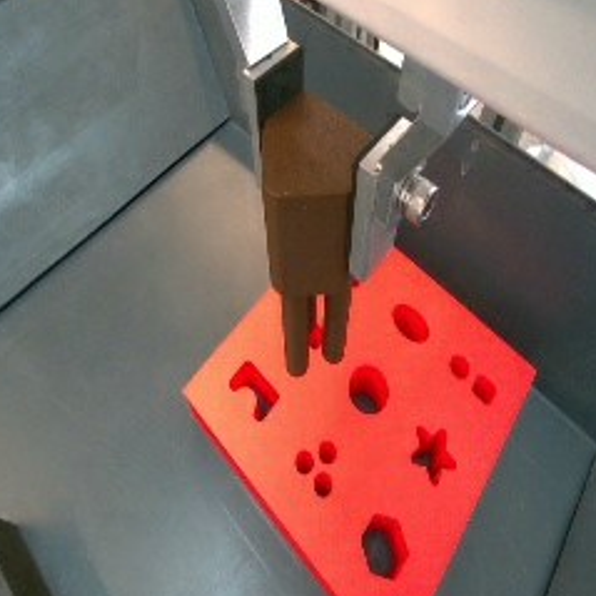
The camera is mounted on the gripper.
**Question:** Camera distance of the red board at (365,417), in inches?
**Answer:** about 13.2 inches

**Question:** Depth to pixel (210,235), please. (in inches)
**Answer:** about 18.8 inches

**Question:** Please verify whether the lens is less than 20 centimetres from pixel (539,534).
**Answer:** no

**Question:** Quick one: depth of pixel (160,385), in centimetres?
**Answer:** about 39.9 centimetres

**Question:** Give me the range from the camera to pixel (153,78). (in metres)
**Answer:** about 0.488 metres

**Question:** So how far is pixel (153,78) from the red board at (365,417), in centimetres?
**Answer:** about 40.4 centimetres

